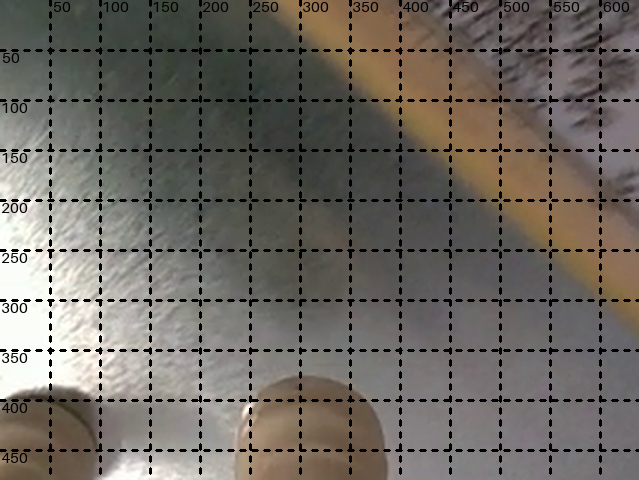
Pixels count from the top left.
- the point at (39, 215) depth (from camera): 0.123 m.
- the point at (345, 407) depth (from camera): 0.110 m.
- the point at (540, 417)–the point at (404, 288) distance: 0.026 m.
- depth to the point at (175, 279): 0.127 m.
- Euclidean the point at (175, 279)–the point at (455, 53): 0.044 m.
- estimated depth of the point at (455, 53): 0.121 m.
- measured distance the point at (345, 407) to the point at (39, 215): 0.044 m.
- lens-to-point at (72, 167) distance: 0.121 m.
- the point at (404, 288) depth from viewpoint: 0.128 m.
